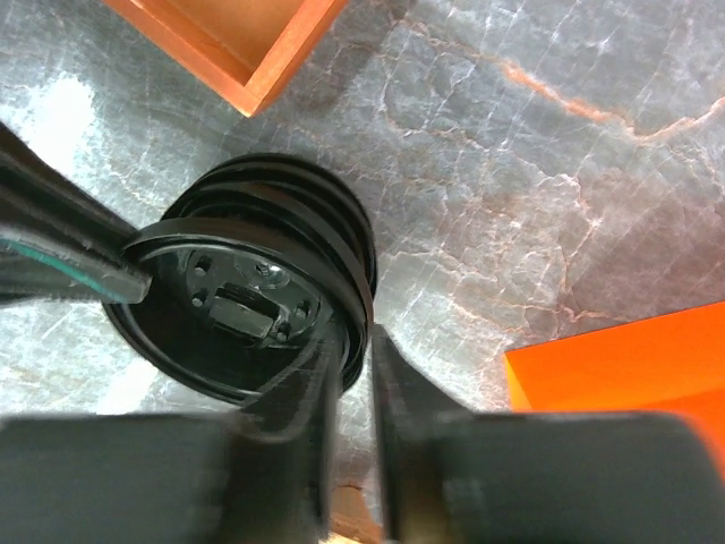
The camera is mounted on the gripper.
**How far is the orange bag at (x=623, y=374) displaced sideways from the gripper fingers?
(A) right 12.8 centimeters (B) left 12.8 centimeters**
A

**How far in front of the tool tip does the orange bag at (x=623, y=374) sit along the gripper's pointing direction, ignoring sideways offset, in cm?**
1.8 centimeters

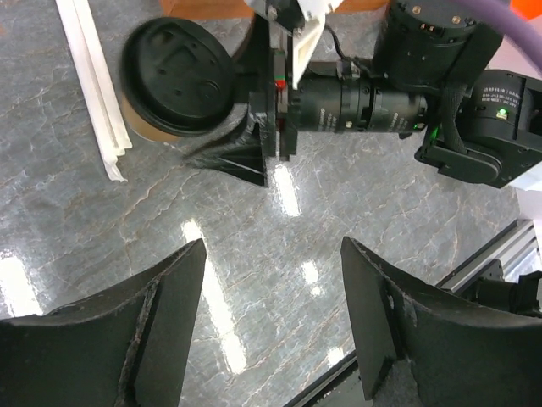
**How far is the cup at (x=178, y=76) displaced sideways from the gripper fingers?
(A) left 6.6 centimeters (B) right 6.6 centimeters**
A

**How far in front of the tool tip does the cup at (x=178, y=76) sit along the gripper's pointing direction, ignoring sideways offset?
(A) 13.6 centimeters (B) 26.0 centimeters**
A

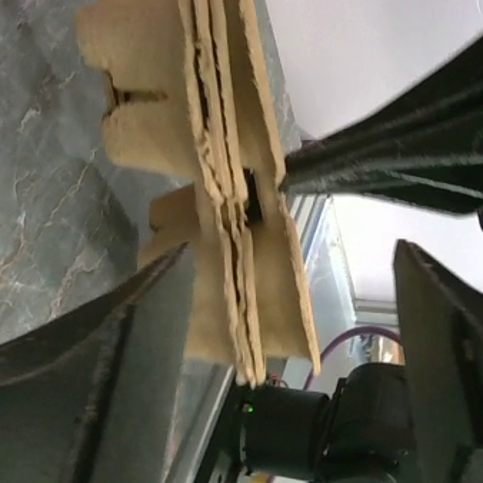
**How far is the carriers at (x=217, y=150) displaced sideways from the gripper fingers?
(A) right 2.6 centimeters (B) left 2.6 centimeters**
B

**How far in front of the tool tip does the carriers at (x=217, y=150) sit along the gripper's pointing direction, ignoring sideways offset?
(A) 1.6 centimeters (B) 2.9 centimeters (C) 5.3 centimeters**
C

